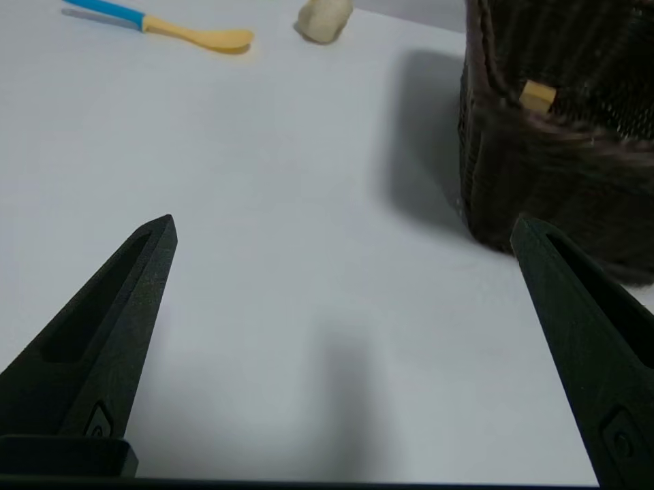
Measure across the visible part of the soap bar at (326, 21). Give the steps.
Real span ≈ 5.0 cm
Edge pixels: (298, 21), (346, 21)
Span in the image = 346 - 298 = 48 px
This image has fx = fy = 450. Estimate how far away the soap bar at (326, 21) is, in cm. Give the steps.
Distance from the camera = focal length * real span / span in the image = 450 * 5.0 / 48 = 46.9 cm
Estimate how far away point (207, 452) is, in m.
0.182
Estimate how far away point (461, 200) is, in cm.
32.7
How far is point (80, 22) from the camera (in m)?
0.400
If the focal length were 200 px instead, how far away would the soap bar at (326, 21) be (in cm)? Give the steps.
Distance from the camera = focal length * real span / span in the image = 200 * 5.0 / 48 = 20.8 cm
